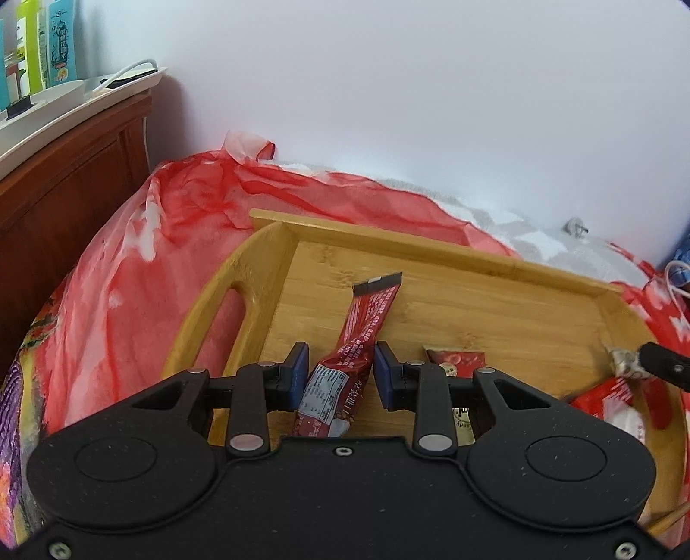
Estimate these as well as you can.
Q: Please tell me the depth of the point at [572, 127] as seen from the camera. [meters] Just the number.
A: 0.32
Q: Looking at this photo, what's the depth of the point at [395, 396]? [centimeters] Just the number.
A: 10
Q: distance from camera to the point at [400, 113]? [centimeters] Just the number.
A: 36
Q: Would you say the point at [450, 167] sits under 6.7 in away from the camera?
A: No.
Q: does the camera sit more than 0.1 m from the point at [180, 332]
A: Yes.
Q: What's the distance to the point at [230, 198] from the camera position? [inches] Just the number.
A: 12
